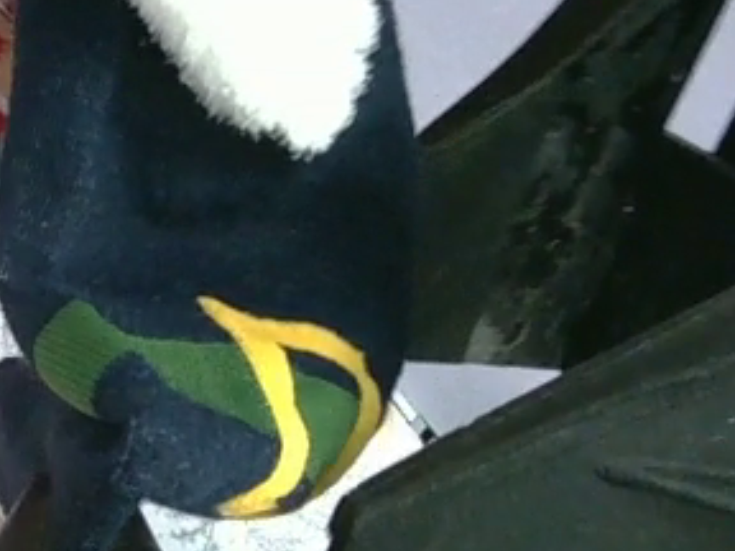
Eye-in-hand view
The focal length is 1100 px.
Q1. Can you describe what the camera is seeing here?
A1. A dark navy fabric item with a fluffy white patch, a green section and a curved yellow band fills the left side of the view. Dark, worn-looking parts, probably the gripper's, cover much of the right side. Pale surfaces show through the gaps behind them.

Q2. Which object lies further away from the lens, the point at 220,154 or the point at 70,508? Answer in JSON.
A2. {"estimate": "point at 220,154"}

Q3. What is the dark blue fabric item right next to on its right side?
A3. A dark, scuffed gripper-like part.

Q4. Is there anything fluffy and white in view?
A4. Yes, near the top.

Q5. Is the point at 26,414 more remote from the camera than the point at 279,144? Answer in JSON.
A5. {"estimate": false}

